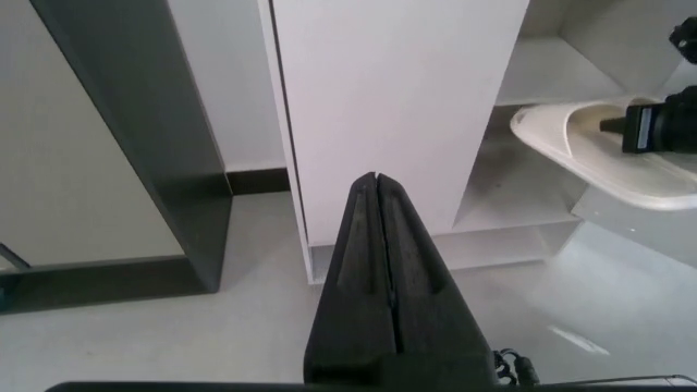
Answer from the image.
Input: Is the pale floor at (218,326) farther from the camera than the surface at (56,211)? Reply YES or NO.
Output: YES
Input: What's the z-distance of the surface at (154,228) from the camera? Measure in centimeters.
Output: Somewhere near 48.7 centimetres.
Input: Ranking the surface at (343,99) and the surface at (22,209) by distance from the camera, which comes out farther?
Output: That would be the surface at (22,209).
Input: The surface at (187,244) or the surface at (647,133), farther from camera?
Output: the surface at (187,244)
Input: Estimate the distance from the camera to the surface at (65,65). Measure in centimeters.
Output: Close to 31.8 centimetres.
